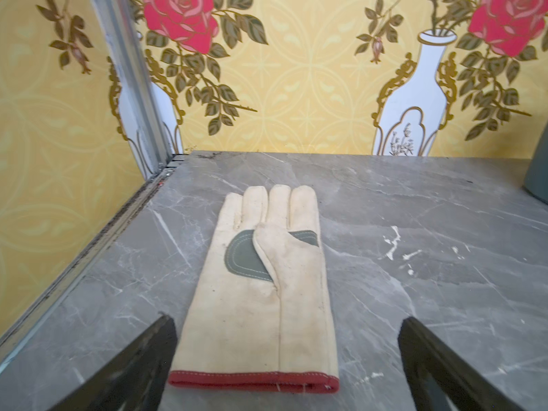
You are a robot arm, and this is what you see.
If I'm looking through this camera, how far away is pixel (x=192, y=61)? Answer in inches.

The distance between the lens and pixel (x=192, y=61) is 16.7 inches.

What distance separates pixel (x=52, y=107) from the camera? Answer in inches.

The z-distance from the camera to pixel (x=52, y=107) is 11.9 inches.

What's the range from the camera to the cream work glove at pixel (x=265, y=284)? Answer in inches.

Seen from the camera, the cream work glove at pixel (x=265, y=284) lies at a depth of 9.2 inches.

